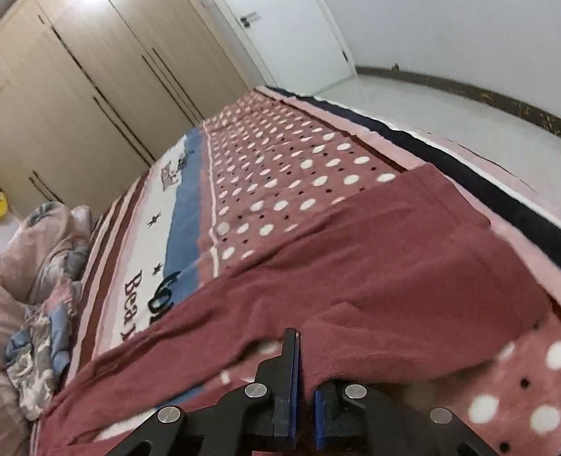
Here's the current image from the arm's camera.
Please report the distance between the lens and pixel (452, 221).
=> About 0.197 m
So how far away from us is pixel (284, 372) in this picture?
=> About 0.082 m
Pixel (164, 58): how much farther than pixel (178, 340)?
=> About 1.223 m
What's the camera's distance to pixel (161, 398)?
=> About 0.226 m
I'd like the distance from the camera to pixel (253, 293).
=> About 0.251 m
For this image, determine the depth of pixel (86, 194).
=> About 1.735 m
